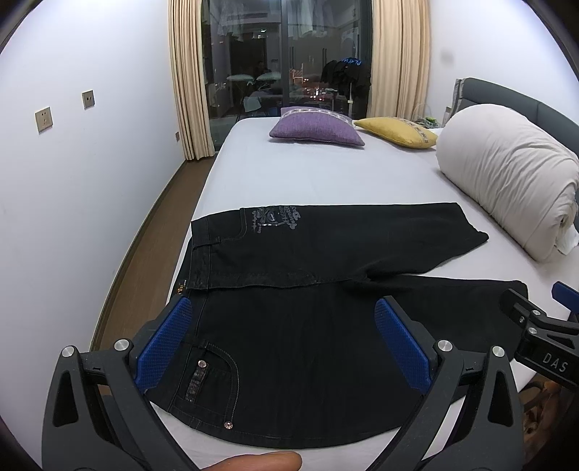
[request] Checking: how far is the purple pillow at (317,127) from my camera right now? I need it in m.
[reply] 1.09 m.
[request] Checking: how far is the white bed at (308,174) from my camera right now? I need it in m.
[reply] 0.79 m.
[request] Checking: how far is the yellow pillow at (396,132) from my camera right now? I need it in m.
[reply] 1.14 m.
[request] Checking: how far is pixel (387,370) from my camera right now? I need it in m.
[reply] 0.27 m.
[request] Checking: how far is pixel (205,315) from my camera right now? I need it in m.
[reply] 0.35 m.
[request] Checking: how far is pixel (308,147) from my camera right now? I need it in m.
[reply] 1.03 m.
